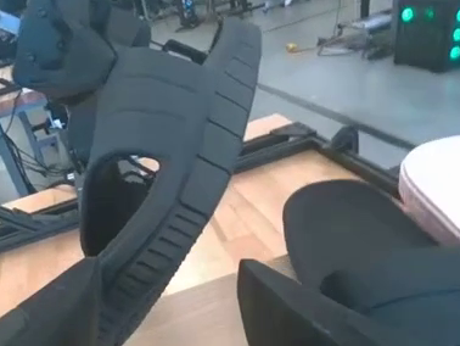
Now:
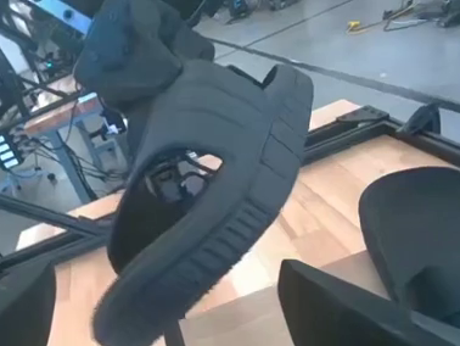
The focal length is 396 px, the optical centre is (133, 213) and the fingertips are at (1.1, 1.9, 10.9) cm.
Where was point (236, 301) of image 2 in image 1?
[163, 299]
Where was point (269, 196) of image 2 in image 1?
[204, 197]
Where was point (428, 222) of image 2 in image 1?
[341, 229]
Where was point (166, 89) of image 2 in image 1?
[105, 81]
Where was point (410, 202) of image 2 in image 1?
[327, 211]
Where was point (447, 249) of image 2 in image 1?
[355, 255]
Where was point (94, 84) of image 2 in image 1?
[34, 84]
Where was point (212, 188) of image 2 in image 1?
[153, 188]
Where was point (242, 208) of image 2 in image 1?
[179, 210]
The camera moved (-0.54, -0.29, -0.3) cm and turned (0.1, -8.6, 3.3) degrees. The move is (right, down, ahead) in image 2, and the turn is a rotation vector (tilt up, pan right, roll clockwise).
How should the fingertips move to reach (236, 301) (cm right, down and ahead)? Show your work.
In image 1: (163, 299)
Lens distortion: small
With the camera's turn undone = (163, 299) rotated by (-0.1, 8.6, -3.3) degrees = (229, 298)
Shift in x = 229 − 236 = -7 px, too small to triangulate
Depth ≈ 28.3 cm
Right of the camera = (x − centre x) × depth ÷ focal length = (236 − 133) × 28.3 ÷ 396 = 7.4 cm
Down from the camera = (y − centre y) × depth ÷ focal length = (301 − 213) × 28.3 ÷ 396 = 6.3 cm
From the fingertips = (right, down, depth) − fingertips = (7.4, 6.3, 28.3) − (1.1, 1.9, 10.9) = (6.3, 4.4, 17.4) cm
Between the fingers? no
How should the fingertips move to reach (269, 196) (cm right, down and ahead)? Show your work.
In image 1: (204, 197)
Lens distortion: small
With the camera's turn undone = (204, 197) rotated by (-0.1, 8.6, -3.3) degrees = (266, 191)
Shift in y = 191 − 196 = -5 px, too small to triangulate
Depth ≈ 13.9 cm
Right of the camera = (x − centre x) × depth ÷ focal length = (269 − 133) × 13.9 ÷ 396 = 4.8 cm
Down from the camera = (y − centre y) × depth ÷ focal length = (196 − 213) × 13.9 ÷ 396 = -0.6 cm
From the fingertips = (right, down, depth) − fingertips = (4.8, -0.6, 13.9) − (1.1, 1.9, 10.9) = (3.7, -2.5, 3.0) cm
Between the fingers? no
